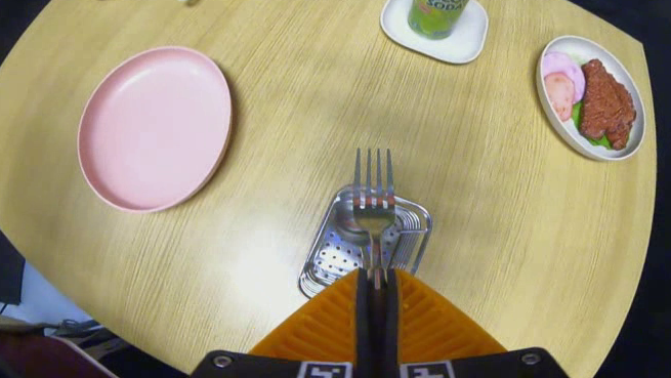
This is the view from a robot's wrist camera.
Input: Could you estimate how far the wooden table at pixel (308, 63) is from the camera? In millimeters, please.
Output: Somewhere near 341 millimeters.
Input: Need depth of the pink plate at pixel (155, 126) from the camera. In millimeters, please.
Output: Estimated at 324 millimeters.
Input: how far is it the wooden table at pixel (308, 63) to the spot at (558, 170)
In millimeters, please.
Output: Roughly 314 millimeters in a straight line.
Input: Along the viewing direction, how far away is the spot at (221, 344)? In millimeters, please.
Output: It's roughly 294 millimeters from the lens.
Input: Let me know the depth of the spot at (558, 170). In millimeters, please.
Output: About 316 millimeters from the camera.
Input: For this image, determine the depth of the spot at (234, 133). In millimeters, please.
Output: Maybe 328 millimeters.
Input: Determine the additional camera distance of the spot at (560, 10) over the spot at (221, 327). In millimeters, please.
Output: About 56 millimeters further away.
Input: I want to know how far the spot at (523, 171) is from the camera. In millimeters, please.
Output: It's 317 millimeters away.
